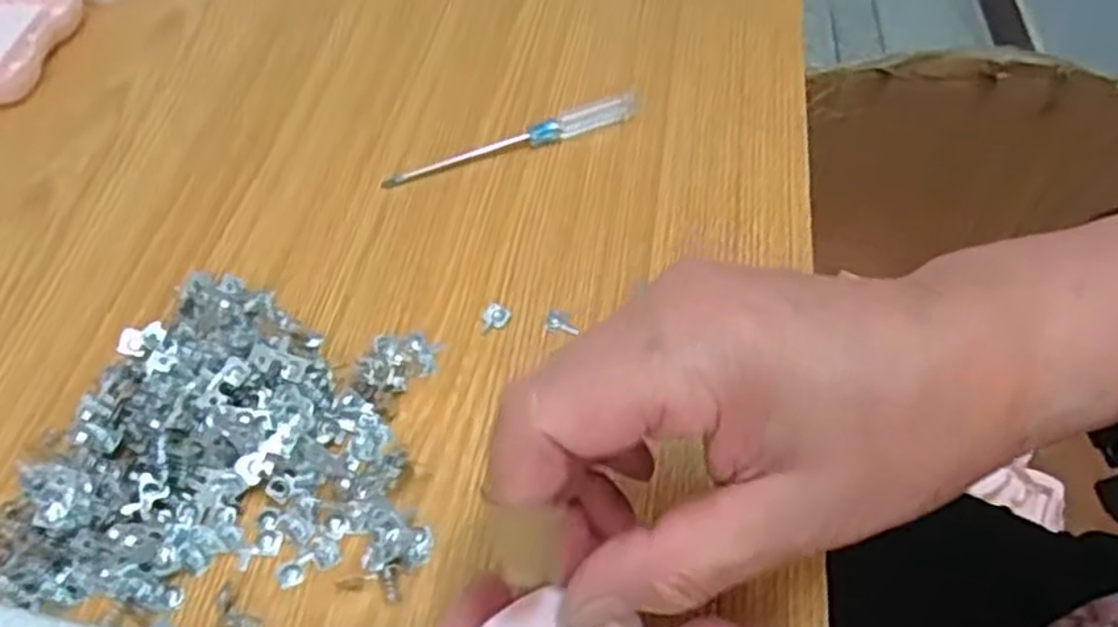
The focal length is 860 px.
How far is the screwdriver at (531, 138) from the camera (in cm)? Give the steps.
Edges: (381, 187), (636, 102)
Physical span parallel to the image plane ≈ 12.3 cm
Apparent span = √((636 − 381)² + (187 − 102)²) = 269 px
Depth = focal length × physical span ÷ apparent span = 860 × 12.3 ÷ 269 = 39.3 cm
